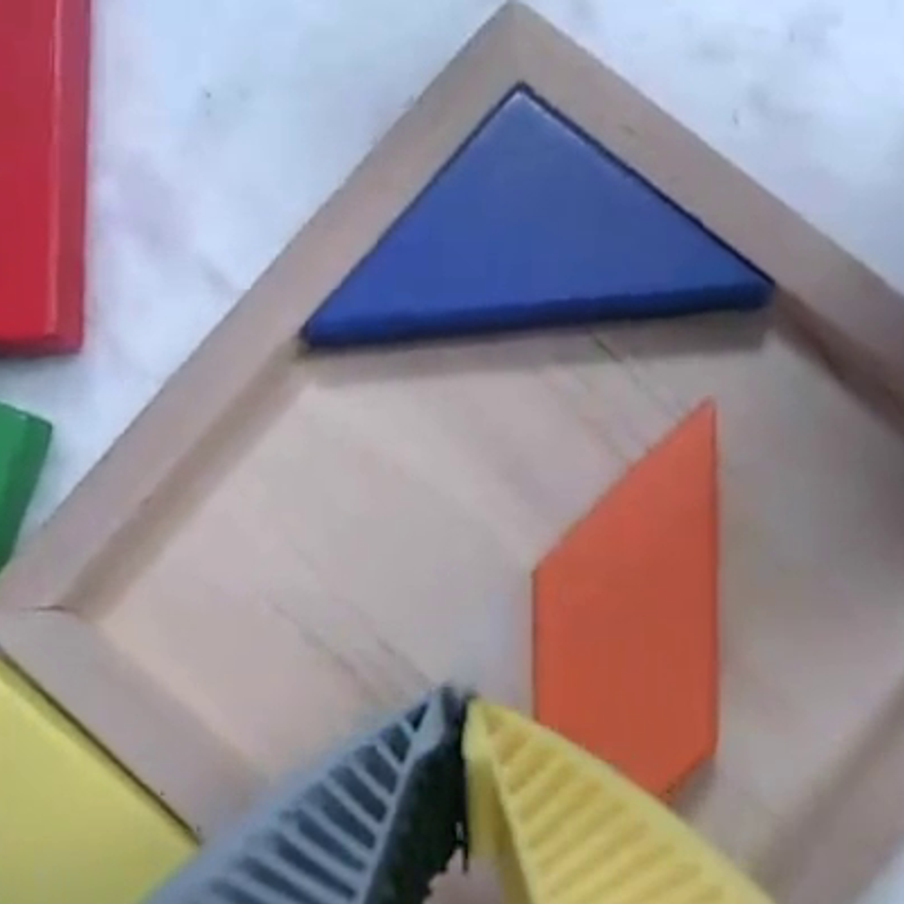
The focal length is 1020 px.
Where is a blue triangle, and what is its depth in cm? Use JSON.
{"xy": [534, 227], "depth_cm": 14.9}
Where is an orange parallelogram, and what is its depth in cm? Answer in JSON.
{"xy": [629, 597], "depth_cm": 14.9}
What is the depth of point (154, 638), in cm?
15.6
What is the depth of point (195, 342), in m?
0.160
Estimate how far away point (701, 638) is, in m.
0.147
